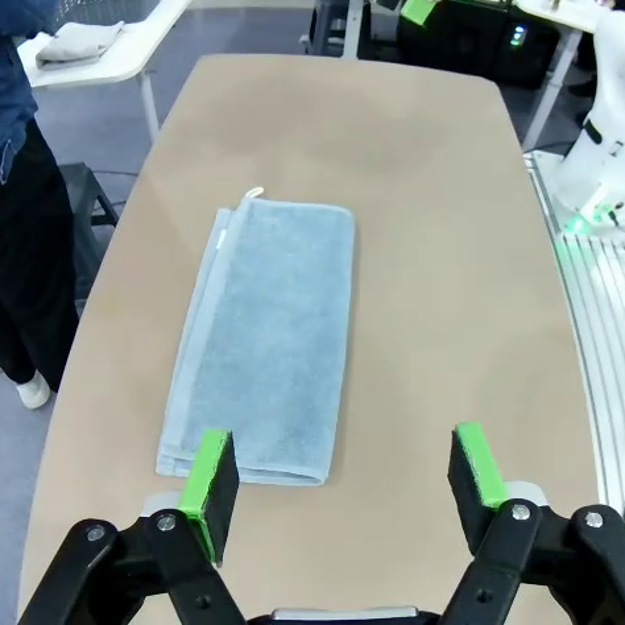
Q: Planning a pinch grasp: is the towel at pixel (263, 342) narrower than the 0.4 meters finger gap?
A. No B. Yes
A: B
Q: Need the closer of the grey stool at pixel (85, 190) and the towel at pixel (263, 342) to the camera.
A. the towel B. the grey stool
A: A
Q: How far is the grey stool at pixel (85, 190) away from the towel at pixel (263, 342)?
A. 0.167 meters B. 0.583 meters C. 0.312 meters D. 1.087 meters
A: D
